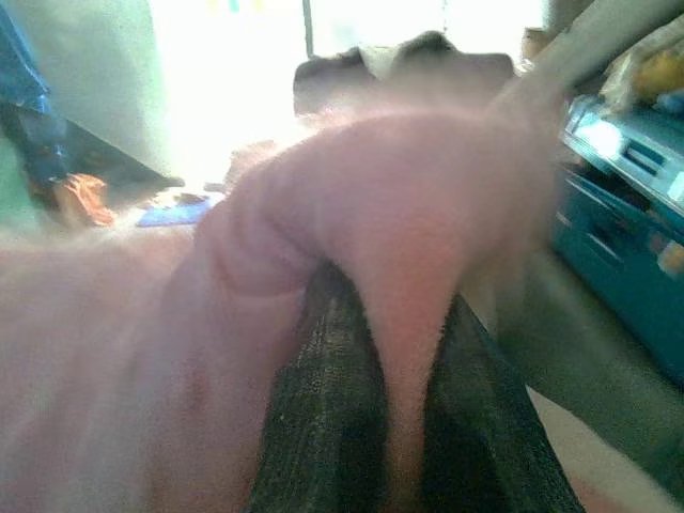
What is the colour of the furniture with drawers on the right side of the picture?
The furniture is teal.
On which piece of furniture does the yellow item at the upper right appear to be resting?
On the teal unit
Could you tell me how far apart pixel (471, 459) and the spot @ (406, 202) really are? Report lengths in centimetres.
3.8
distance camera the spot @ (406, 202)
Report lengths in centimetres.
7.0
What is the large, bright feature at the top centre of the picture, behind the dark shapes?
A bright window or opening
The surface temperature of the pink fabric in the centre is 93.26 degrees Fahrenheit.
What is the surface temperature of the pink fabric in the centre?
93.26 degrees Fahrenheit
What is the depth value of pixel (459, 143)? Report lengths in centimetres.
7.8
